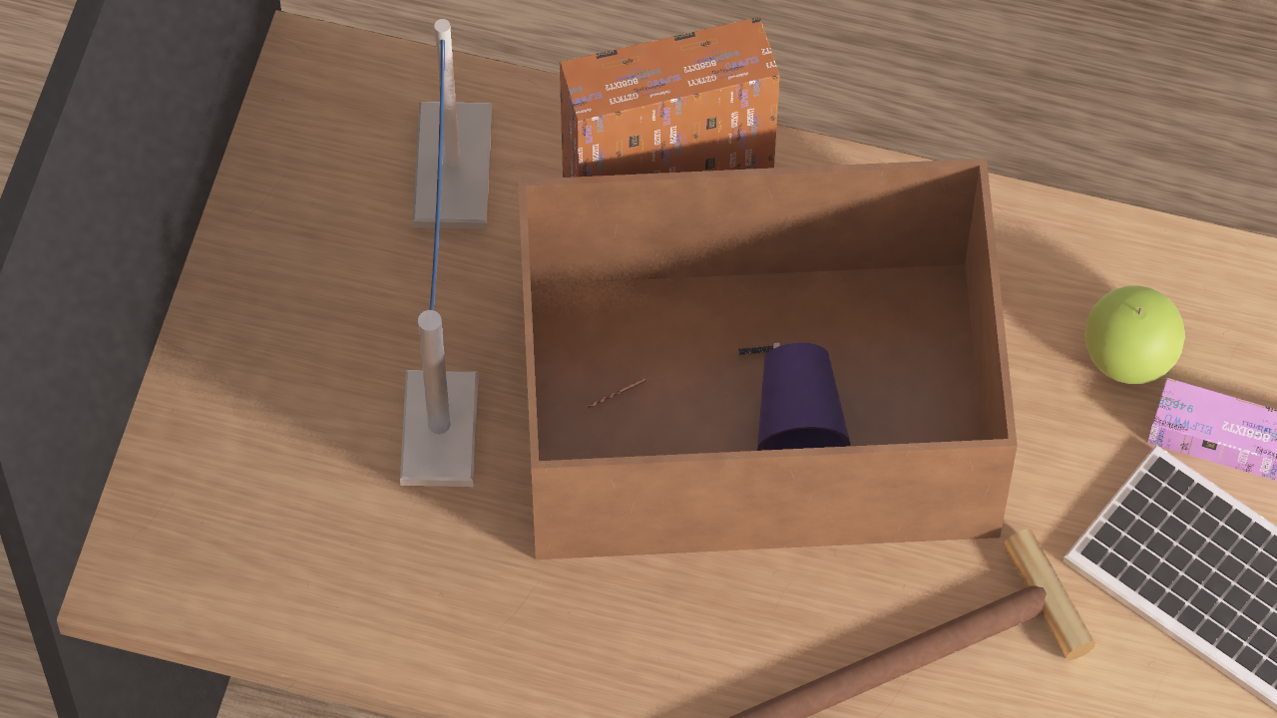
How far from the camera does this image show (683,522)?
10.945 feet

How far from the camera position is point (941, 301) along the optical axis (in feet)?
11.46

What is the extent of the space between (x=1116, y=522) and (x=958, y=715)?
212 millimetres

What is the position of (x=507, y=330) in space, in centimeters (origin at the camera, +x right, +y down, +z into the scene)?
(-11.0, -2.4, 348.3)

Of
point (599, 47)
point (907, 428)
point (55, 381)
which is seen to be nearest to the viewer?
point (55, 381)

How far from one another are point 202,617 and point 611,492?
357mm

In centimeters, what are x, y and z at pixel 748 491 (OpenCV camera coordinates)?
(8.7, 10.5, 329.1)

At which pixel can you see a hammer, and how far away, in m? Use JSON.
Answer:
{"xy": [949, 637], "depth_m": 3.327}

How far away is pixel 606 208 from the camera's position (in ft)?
11.13

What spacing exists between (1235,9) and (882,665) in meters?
1.39

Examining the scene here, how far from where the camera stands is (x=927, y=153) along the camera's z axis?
4393 mm

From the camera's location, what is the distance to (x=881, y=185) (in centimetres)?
338.2

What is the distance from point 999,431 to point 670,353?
31.2 cm

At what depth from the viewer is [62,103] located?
3025mm

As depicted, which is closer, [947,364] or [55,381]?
[55,381]

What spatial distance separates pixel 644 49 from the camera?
3.35 metres

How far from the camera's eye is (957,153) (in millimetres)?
4393

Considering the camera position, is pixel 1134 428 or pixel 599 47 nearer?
pixel 1134 428

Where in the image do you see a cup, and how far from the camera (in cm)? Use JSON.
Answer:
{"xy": [800, 400], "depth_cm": 336.8}
